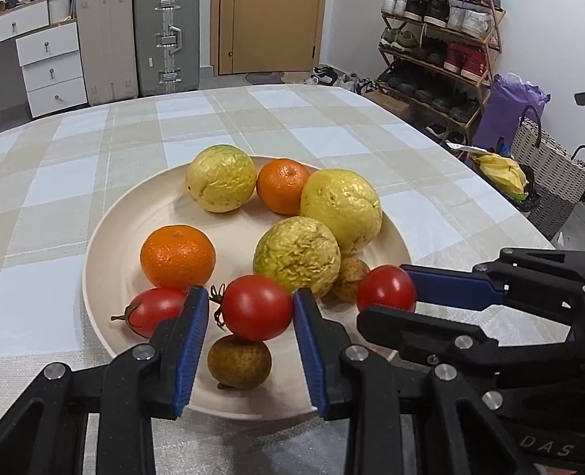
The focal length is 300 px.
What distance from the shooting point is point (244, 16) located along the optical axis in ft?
7.519

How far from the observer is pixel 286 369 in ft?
0.527

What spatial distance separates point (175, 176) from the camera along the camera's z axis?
242mm

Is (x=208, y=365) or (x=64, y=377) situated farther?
(x=208, y=365)

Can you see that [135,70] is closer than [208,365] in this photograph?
No

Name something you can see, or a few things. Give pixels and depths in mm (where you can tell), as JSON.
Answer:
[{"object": "cream plate", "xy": [96, 252], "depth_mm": 168}, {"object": "checked tablecloth", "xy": [27, 184], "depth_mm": 229}, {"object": "table stand suitcases", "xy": [167, 37], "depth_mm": 1649}, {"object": "small red tomato", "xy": [155, 309], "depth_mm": 145}, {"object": "shoe rack", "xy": [444, 34]}]

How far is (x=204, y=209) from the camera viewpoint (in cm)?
23.7

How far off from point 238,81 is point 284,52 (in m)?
0.685

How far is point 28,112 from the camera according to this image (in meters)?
1.535

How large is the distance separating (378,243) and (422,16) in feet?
5.846

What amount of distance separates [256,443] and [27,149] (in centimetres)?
43.5

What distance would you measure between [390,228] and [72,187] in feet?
0.973

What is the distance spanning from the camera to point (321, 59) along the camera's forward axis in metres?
2.967

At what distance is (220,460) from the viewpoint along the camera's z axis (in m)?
0.119

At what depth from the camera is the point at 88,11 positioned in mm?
1125

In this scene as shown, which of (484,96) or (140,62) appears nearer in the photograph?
(484,96)

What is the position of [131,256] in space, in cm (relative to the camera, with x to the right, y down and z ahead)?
(-11.5, 1.5, 19.5)

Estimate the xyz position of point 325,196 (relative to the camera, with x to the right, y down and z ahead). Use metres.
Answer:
(0.022, -0.027, 0.199)
